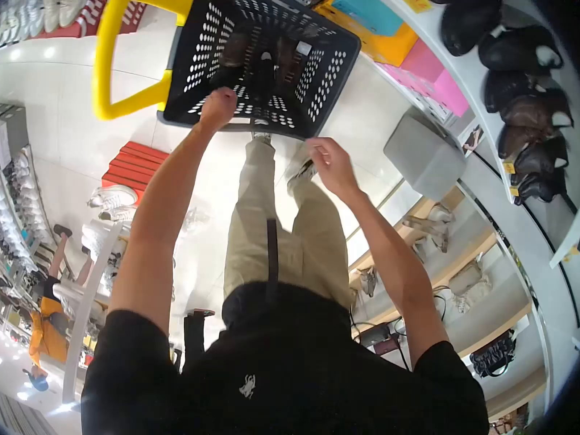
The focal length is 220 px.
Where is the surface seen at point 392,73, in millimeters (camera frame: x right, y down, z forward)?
(490, -651, 782)

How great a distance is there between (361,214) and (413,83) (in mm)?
724

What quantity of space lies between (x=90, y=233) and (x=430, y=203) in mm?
1940

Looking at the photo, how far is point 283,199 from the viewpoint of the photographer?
1152 millimetres

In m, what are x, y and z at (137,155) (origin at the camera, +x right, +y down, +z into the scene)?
(-0.815, -0.338, 0.952)

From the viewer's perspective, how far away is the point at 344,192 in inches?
16.46

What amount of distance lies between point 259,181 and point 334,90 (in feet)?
1.216

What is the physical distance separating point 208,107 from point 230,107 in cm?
5.7

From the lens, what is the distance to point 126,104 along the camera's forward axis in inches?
9.93

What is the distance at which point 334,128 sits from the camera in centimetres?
126.2

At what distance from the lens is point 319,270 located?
575mm

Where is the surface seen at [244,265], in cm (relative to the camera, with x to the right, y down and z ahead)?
(-10.7, 11.6, 51.4)

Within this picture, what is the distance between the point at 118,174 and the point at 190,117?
2.102 ft

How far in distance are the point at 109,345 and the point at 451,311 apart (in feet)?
5.062

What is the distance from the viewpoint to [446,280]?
1.005 metres

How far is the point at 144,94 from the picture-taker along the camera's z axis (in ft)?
0.952

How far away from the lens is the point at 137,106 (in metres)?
0.292

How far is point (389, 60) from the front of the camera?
0.641m
